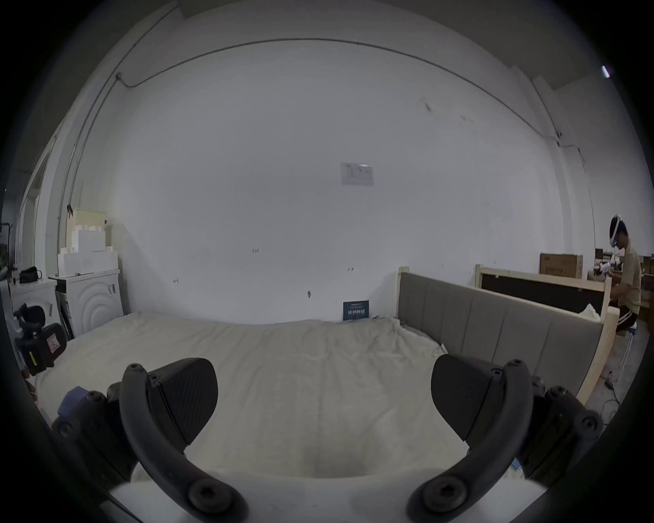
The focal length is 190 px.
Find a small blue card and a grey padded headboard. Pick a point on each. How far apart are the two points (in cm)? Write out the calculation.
Small blue card: at (353, 309), depth ≈ 126.1 cm
Grey padded headboard: at (480, 324), depth ≈ 48.9 cm
Gap in the image plane ≈ 35.4 cm
Depth gap = 126.1 − 48.9 = 77.2 cm
Straight-line distance = √(gap in the image plane² + depth gap²) = √(35.4² + 77.2²) = 84.9 cm
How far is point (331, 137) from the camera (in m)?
1.179
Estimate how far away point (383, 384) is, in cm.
54.3
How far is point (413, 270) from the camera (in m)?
1.295
